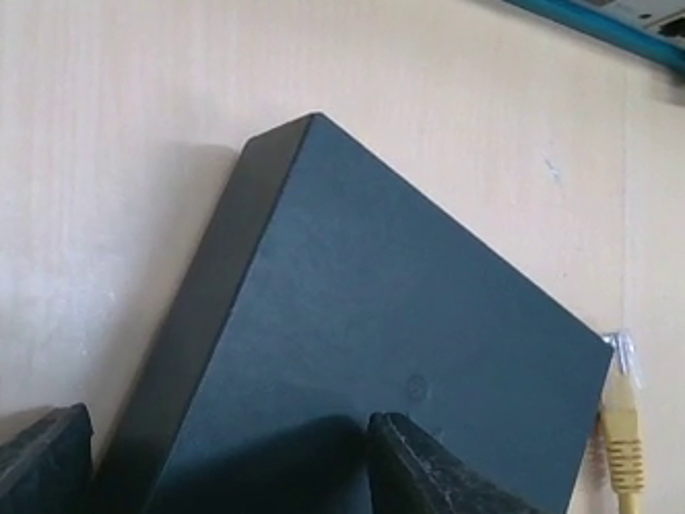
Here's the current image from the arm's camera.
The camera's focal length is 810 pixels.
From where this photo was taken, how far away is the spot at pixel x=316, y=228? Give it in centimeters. 14.7 cm
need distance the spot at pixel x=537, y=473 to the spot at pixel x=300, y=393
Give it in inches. 2.5 in
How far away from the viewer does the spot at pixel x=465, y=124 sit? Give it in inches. 8.3 in
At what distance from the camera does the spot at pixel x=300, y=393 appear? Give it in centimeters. 14.3 cm
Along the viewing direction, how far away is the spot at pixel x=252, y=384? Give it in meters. 0.137 m
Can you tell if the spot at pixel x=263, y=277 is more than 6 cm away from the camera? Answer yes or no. Yes
